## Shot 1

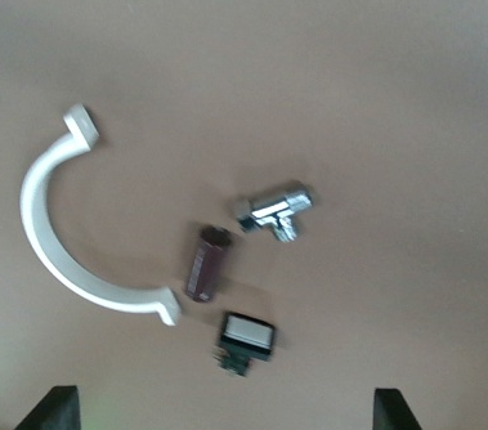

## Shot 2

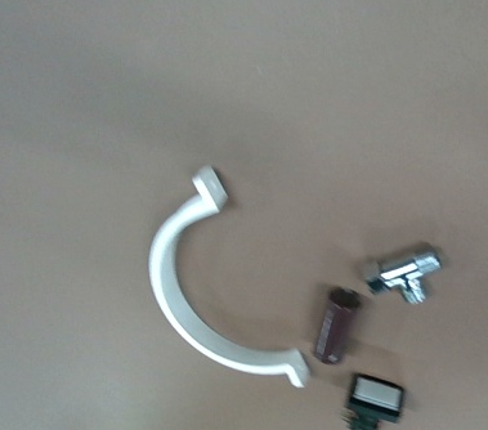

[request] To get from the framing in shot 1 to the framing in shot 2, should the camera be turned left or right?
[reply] left
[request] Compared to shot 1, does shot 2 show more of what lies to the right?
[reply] no
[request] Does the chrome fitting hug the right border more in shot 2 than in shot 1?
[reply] yes
